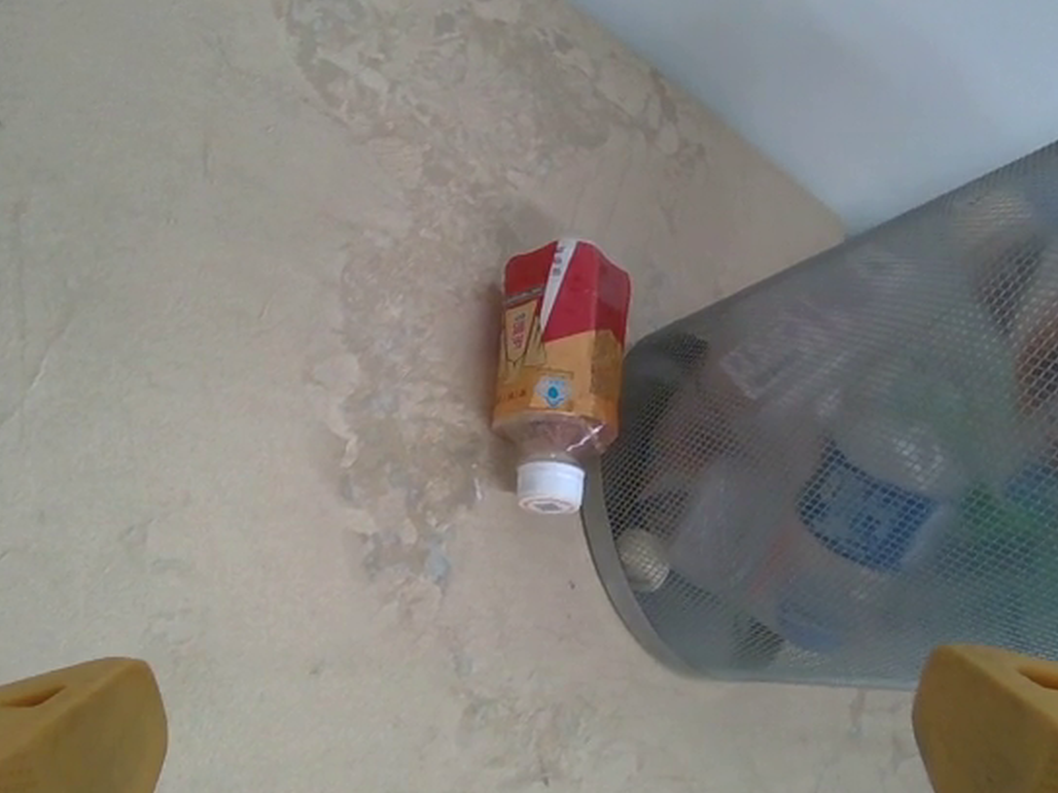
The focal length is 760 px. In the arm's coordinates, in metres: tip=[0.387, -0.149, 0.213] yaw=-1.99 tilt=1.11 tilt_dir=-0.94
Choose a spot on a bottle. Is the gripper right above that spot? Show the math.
Bottle: at (564, 294)
Spot straight below the gripper: (57, 716)
Gap right in the image ≈ 0.154 m
Gap up in the image ≈ 0.189 m
Image right, in the arm's axes = (cos(yaw), sin(yaw)) = (cos(-1.99), sin(-1.99)) = (-0.407, -0.913)
Image up, in the arm's axes = (-sin(yaw), cos(yaw)) = (0.913, -0.407)
Move = gap right * image right + gap up * image up = 0.154 * (-0.407, -0.913) + 0.189 * (0.913, -0.407) = (0.110, -0.218) m
New position = tip + move = (0.387, -0.149) + (0.110, -0.218) = (0.497, -0.367) m
Length of the move = sqrt(0.110^2 + (-0.218)^2) = 0.244 m
Lined up (within 0.02 m)? 0.244 >= 0.02, so no
